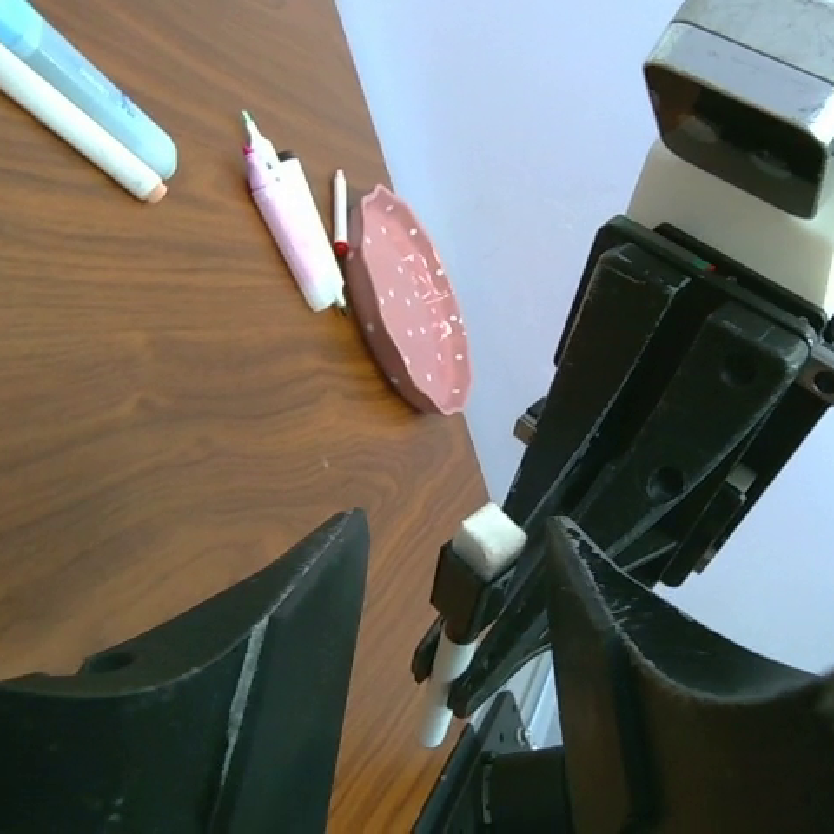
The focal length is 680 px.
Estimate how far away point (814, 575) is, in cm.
64.7
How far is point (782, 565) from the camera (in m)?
0.66
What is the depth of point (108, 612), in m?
0.23
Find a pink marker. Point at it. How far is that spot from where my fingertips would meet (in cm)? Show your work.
Where the fingertips would meet: at (454, 534), depth: about 14.8 cm
Pink marker: at (278, 186), depth: about 41.0 cm
Forward = object depth - fingertip depth = 41.0 - 14.8 = 26.2 cm
Right of the fingertips: about -12.2 cm
Down from the fingertips: about -16.8 cm
Straight-line distance = sqrt(forward^2 + right^2 + down^2) = sqrt(26.2^2 + (-12.2)^2 + (-16.8)^2) = 33.4 cm
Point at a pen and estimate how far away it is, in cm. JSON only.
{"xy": [32, 86], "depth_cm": 25.3}
